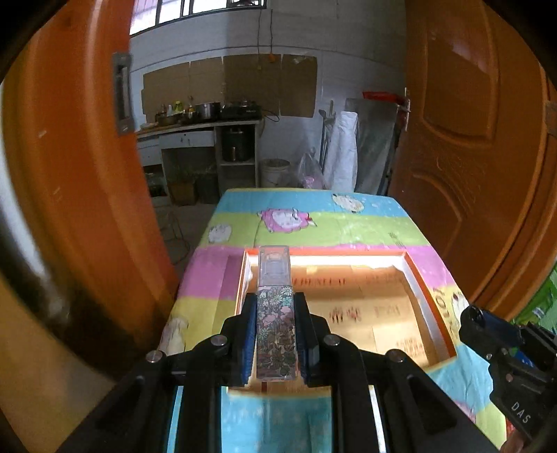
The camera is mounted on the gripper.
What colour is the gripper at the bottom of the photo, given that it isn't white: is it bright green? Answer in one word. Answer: Black
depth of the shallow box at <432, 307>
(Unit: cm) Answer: roughly 26.1 centimeters
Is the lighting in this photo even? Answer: No, it is brighter over the table and near the window at the top, while the lower left side is darker.
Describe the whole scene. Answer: A black gripper holds a slim, patterned object with a clear upper part above a table covered by a colourful striped, patterned cloth. A shallow open box with a white and reddish rim sits on the table. Behind it, between open wooden doors, is a room with pots on a counter and cardboard on the wall.
